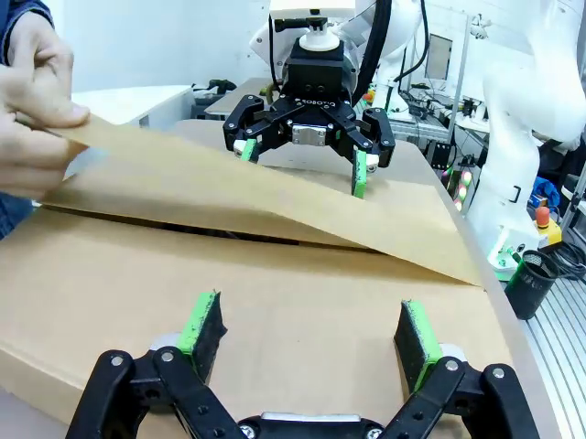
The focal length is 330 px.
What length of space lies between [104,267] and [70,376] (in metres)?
0.076

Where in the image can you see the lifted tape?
(230, 192)

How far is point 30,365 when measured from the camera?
4.44 inches

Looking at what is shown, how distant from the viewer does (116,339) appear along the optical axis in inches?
5.36

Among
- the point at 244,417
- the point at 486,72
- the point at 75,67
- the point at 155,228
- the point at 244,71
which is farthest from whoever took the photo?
the point at 244,71

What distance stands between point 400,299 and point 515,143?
0.503 m

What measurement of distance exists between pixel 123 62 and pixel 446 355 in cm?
225.7

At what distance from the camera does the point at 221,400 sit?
12.1 centimetres

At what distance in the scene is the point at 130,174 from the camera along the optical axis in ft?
0.895

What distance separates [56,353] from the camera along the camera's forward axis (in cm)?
12.2

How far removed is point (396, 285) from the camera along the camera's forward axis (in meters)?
0.183

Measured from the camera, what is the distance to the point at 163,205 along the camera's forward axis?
0.765ft

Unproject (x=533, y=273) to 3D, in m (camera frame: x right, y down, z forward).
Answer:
(0.398, 0.082, 0.447)

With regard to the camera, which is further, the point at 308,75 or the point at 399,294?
the point at 308,75

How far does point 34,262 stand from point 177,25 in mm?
2877

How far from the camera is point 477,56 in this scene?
140.5 centimetres

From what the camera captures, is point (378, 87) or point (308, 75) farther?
point (378, 87)

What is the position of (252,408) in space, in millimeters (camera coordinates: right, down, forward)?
(-16, 74, 119)
